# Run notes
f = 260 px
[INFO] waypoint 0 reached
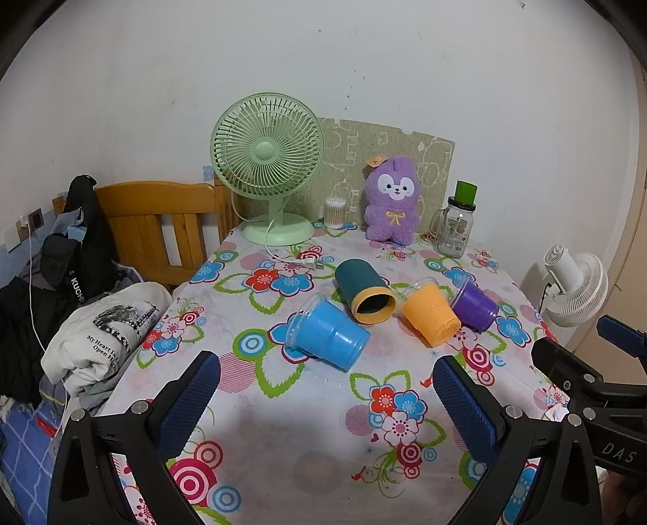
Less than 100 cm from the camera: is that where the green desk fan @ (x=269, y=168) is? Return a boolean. True
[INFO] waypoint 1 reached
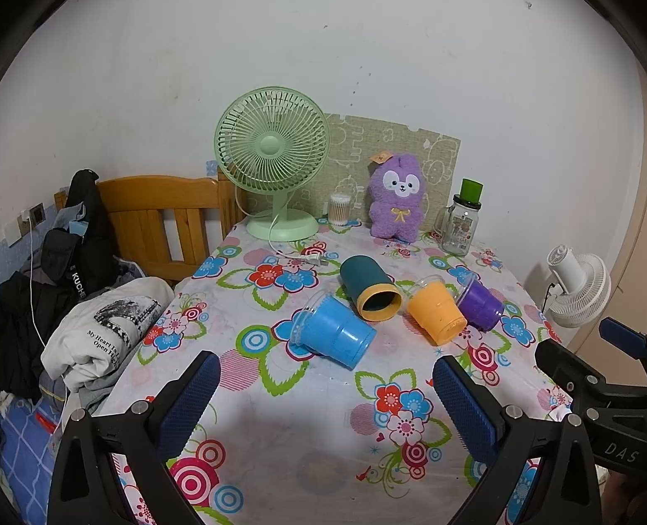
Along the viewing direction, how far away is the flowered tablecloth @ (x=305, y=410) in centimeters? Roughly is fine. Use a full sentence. The estimated depth of the flowered tablecloth @ (x=305, y=410) from the camera is 23 cm.
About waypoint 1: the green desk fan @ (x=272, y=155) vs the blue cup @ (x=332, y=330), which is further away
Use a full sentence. Checking the green desk fan @ (x=272, y=155) against the blue cup @ (x=332, y=330), the farther from the camera turns out to be the green desk fan.
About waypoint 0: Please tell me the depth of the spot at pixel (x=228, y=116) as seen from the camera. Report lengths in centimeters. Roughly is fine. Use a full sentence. In camera coordinates, the spot at pixel (x=228, y=116) has a depth of 40 cm.
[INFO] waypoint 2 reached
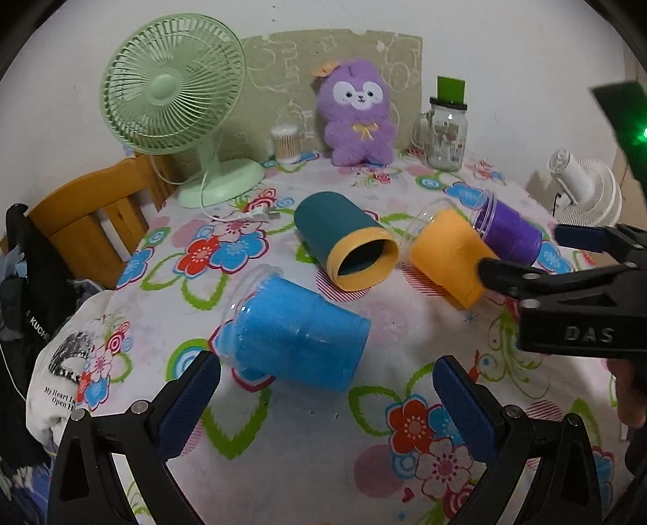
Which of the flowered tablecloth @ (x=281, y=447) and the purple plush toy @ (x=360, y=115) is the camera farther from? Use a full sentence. As for the flowered tablecloth @ (x=281, y=447) and the purple plush toy @ (x=360, y=115), the farther away is the purple plush toy.
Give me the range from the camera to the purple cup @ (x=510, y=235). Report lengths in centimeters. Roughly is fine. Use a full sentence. The distance between the lens and the purple cup @ (x=510, y=235) is 21 cm.
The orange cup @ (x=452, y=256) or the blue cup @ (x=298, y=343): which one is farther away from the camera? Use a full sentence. Measured from the camera, the farther of the orange cup @ (x=452, y=256) and the blue cup @ (x=298, y=343) is the orange cup.
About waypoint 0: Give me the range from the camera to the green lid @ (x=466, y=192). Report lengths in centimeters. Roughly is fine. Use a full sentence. The green lid @ (x=466, y=192) sits 52 cm from the camera.
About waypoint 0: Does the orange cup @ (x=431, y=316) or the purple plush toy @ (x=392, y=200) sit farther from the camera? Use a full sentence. Seen from the camera, of the orange cup @ (x=431, y=316) and the purple plush toy @ (x=392, y=200) the further one is the purple plush toy.
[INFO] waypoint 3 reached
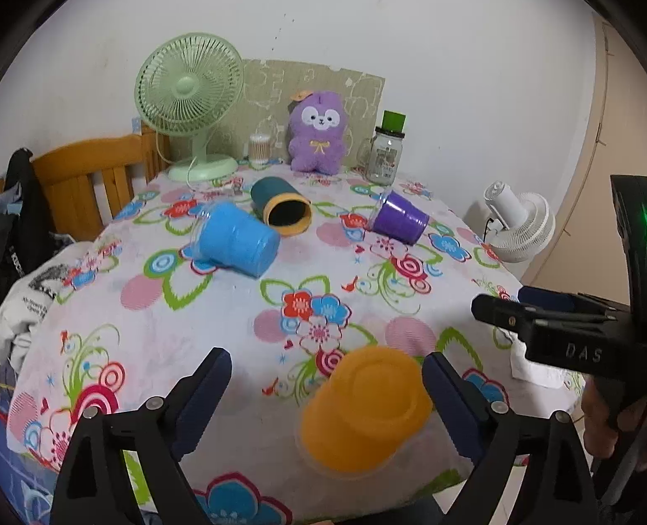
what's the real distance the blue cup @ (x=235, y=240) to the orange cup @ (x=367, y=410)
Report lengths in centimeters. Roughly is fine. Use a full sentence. The orange cup @ (x=367, y=410) lies at a distance from the blue cup @ (x=235, y=240) of about 21 cm.
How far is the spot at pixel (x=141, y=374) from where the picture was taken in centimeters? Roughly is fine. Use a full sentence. In this image, the depth of the spot at pixel (x=141, y=374) is roughly 16 cm.
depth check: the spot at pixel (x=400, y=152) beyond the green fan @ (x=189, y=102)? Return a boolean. True
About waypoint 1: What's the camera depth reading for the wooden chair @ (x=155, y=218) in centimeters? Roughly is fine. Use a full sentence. The depth at the wooden chair @ (x=155, y=218) is 70 cm.
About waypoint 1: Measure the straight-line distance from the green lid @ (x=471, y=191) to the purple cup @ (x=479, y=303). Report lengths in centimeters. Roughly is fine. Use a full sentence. Measured point to point, the green lid @ (x=471, y=191) and the purple cup @ (x=479, y=303) are 31 cm apart.
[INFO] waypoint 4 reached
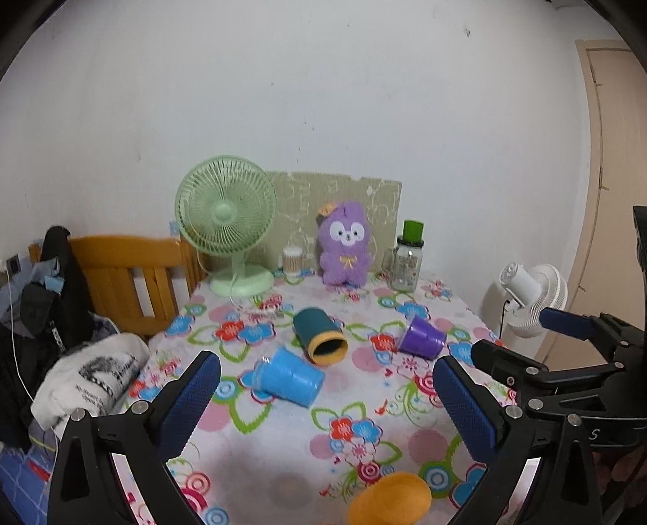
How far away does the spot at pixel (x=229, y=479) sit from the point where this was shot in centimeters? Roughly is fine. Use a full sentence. Judging by eye, the spot at pixel (x=229, y=479) is 20 cm from the camera.
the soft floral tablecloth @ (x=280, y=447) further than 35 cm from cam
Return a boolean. False
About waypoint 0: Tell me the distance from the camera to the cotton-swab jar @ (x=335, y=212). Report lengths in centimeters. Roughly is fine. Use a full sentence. The camera is separated from the cotton-swab jar @ (x=335, y=212) by 66 cm.
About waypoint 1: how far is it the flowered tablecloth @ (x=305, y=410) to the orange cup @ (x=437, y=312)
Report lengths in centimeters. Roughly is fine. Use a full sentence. The Euclidean distance from the flowered tablecloth @ (x=305, y=410) to the orange cup @ (x=437, y=312) measures 21 cm.
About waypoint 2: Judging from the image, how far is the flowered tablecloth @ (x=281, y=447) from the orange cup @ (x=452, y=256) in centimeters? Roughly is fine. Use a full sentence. The flowered tablecloth @ (x=281, y=447) and the orange cup @ (x=452, y=256) sit about 19 cm from each other.
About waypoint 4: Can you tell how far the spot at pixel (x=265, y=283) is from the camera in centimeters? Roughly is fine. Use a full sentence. The depth of the spot at pixel (x=265, y=283) is 65 cm.
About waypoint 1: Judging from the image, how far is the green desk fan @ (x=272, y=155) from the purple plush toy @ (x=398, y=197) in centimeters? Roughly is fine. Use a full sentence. The real-world distance between the green desk fan @ (x=272, y=155) and the purple plush toy @ (x=398, y=197) is approximately 31 cm.
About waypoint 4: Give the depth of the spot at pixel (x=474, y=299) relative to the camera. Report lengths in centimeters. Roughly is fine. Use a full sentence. The photo places the spot at pixel (x=474, y=299) at a depth of 89 cm.
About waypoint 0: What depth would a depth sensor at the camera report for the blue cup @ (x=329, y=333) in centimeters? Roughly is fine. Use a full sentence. The camera sees the blue cup @ (x=329, y=333) at a depth of 28 cm.
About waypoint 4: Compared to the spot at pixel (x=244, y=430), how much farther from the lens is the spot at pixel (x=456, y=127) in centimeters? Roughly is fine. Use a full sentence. Behind the spot at pixel (x=244, y=430), at a greater camera distance, sits the spot at pixel (x=456, y=127), by 40 cm.
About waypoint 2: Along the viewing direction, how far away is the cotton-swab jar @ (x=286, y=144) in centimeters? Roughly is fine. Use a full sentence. The distance from the camera to the cotton-swab jar @ (x=286, y=144) is 47 cm.
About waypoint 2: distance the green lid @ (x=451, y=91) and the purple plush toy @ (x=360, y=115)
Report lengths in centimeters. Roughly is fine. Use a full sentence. The purple plush toy @ (x=360, y=115) lies at a distance from the green lid @ (x=451, y=91) of about 18 cm.
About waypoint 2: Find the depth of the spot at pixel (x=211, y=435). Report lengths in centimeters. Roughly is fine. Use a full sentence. The estimated depth of the spot at pixel (x=211, y=435) from the camera is 14 cm.
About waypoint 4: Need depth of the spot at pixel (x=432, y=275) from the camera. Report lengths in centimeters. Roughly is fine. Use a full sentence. The z-distance from the camera to the spot at pixel (x=432, y=275) is 80 cm.
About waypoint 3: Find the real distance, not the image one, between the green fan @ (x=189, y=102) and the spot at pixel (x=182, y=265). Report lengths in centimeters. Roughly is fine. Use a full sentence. Going straight from the green fan @ (x=189, y=102) to the spot at pixel (x=182, y=265) covers 32 cm.
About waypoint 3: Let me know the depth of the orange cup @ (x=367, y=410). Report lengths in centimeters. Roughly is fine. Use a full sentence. The depth at the orange cup @ (x=367, y=410) is 10 cm.
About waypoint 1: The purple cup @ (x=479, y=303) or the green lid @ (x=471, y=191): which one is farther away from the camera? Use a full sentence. From the camera's viewpoint, the farther of the purple cup @ (x=479, y=303) and the green lid @ (x=471, y=191) is the green lid.
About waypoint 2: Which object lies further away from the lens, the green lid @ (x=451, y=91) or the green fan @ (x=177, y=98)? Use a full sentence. Of the pair the green lid @ (x=451, y=91) and the green fan @ (x=177, y=98), the one farther out is the green lid.
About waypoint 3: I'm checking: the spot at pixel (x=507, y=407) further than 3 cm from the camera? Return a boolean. True
